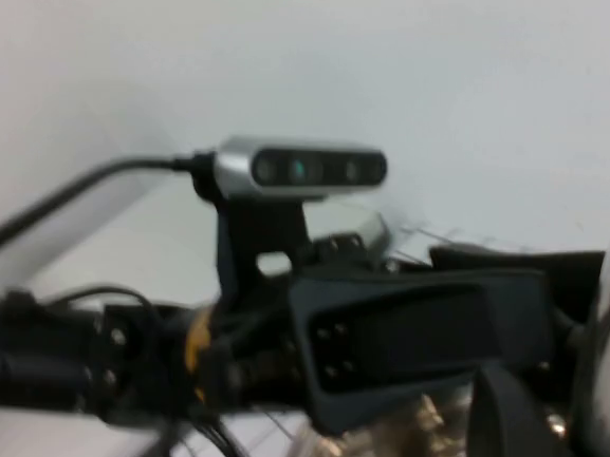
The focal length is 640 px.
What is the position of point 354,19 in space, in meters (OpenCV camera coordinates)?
(0.044, -0.186, 0.577)

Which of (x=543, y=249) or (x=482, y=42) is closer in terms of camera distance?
(x=482, y=42)

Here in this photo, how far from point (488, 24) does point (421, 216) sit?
11.21 inches

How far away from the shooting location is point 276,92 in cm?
76.1

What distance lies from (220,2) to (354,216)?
12.02 inches

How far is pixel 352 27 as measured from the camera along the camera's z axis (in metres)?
0.59

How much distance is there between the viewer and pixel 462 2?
1.559 ft

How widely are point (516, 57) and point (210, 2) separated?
1.250 feet

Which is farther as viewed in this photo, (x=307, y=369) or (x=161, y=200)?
(x=161, y=200)

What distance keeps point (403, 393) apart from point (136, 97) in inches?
40.39

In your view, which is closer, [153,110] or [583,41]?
[583,41]

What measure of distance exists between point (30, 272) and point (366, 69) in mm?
738

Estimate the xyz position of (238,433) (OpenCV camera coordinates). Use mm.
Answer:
(-67, 206, 642)

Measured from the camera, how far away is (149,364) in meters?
0.27

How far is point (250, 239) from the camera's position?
0.858ft

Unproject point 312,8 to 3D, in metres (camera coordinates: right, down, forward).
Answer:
(0.007, -0.206, 0.608)

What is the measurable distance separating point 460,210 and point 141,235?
569mm

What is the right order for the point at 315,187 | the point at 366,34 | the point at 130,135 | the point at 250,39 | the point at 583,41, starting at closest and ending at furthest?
1. the point at 315,187
2. the point at 583,41
3. the point at 366,34
4. the point at 250,39
5. the point at 130,135

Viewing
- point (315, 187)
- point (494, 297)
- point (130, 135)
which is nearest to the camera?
point (494, 297)

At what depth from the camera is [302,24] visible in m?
0.64

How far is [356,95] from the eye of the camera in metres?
0.65

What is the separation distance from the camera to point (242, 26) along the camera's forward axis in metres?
0.71

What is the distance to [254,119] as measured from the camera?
0.85 meters
